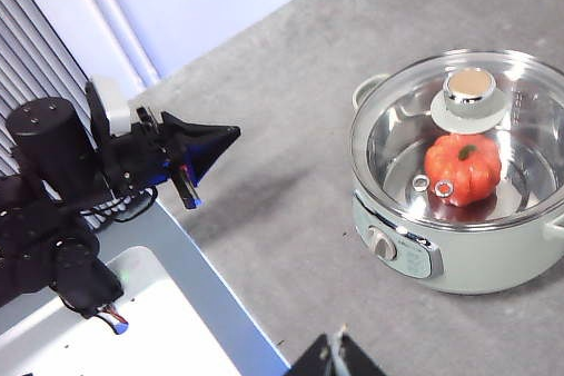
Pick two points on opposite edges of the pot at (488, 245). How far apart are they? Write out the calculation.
Physical size ≈ 26.4 cm
Edges: (448, 53), (505, 288)
Size in pixels = √((505 - 448)² + (288 - 53)²) = 242 px
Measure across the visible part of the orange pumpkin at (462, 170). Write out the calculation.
Physical size ≈ 7.8 cm
Edges: (424, 170), (500, 170)
Size in pixels = 500 - 424 = 76 px
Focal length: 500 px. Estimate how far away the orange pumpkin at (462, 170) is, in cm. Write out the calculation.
Depth = focal length × physical size / size in pixels = 500 × 7.8 / 76 = 51.3 cm
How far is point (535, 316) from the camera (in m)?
0.522
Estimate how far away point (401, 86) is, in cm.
56.2
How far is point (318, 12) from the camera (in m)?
0.892
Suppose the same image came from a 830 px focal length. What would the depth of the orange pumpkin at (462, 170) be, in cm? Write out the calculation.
Depth = focal length × physical size / size in pixels = 830 × 7.8 / 76 = 85.2 cm
